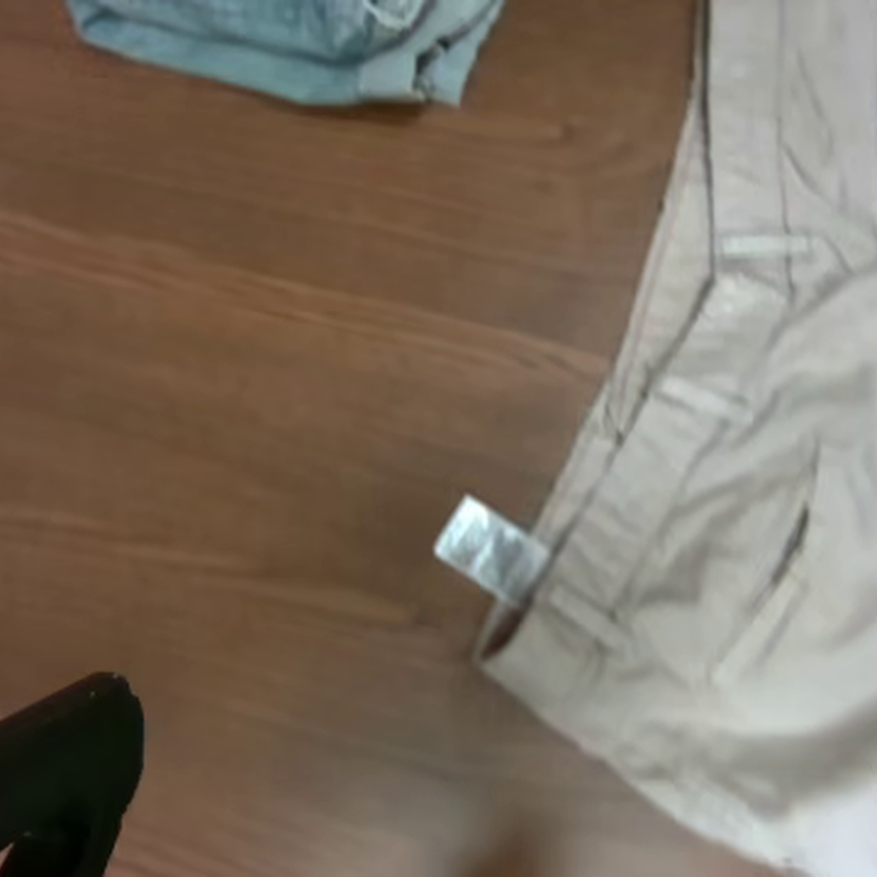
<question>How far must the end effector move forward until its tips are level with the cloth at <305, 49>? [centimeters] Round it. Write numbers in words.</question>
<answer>forty-one centimetres</answer>
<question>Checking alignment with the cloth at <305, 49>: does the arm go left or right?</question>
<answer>left</answer>
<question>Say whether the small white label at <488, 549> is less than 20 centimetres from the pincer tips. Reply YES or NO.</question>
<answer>NO</answer>
